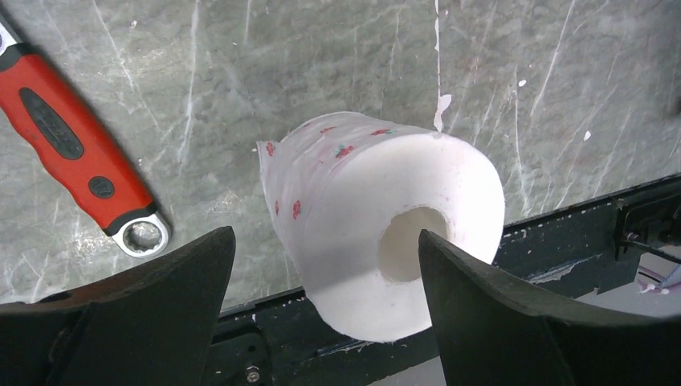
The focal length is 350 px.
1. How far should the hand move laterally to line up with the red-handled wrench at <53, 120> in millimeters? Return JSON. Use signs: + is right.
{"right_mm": -149}
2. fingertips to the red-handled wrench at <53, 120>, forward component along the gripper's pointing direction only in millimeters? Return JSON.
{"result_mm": 66}
